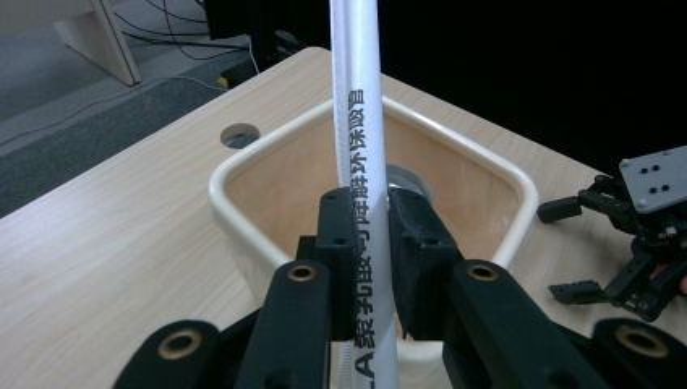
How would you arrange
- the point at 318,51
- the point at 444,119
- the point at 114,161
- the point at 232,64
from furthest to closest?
the point at 232,64 > the point at 318,51 > the point at 444,119 > the point at 114,161

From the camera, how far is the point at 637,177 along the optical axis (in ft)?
0.895

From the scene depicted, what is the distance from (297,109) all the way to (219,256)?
250 mm

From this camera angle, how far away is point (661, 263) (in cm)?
28.1

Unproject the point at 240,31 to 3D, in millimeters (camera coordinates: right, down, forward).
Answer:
(-472, -747, 1602)

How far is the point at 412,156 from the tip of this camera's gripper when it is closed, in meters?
0.180

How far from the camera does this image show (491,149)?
0.469 metres

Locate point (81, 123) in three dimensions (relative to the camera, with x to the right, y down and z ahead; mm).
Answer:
(-1058, -286, 1409)

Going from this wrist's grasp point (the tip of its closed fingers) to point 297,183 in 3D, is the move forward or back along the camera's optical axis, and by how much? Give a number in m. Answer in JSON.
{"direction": "forward", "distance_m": 0.161}

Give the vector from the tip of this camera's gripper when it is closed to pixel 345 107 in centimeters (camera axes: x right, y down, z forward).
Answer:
(-0.9, -3.6, 0.2)

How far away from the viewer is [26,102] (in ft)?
4.808

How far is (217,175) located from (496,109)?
3.513ft

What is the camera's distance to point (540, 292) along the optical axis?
341 millimetres

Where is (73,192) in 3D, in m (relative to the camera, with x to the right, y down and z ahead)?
(-0.290, -0.003, 0.374)

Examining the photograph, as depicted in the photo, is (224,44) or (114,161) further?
(224,44)

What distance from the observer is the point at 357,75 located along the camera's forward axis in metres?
0.117

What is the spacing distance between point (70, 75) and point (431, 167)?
195.2 centimetres

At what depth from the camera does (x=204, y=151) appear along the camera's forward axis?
1.414ft

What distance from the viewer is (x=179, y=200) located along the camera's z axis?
0.377 meters

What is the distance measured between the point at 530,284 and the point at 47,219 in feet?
1.590

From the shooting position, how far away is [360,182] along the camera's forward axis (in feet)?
0.334

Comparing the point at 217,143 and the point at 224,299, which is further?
the point at 217,143

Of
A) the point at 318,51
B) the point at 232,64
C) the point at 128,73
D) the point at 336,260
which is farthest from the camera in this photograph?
the point at 232,64

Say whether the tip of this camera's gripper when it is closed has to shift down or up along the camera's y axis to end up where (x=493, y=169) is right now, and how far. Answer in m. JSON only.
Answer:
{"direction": "up", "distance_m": 0.025}

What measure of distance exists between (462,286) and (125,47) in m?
1.829

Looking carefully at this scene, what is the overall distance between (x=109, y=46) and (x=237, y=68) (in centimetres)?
52.6

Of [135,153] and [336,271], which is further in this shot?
[135,153]
